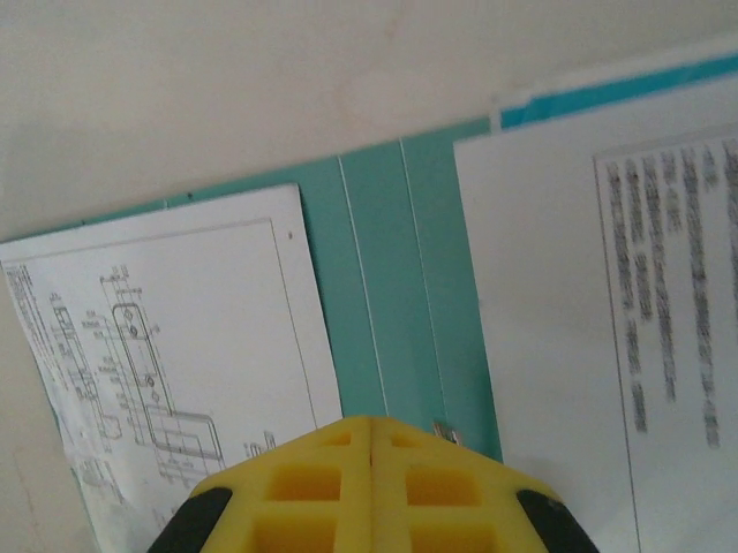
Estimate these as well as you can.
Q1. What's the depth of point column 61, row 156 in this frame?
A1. 19.3cm

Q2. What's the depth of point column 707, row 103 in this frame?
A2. 8.5cm

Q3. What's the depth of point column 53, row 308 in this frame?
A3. 22.8cm

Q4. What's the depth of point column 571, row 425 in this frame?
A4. 11.2cm

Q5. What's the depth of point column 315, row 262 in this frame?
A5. 13.9cm

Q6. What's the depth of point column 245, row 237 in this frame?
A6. 15.1cm

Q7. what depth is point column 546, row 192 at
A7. 10.3cm

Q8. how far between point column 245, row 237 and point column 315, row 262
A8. 2.9cm

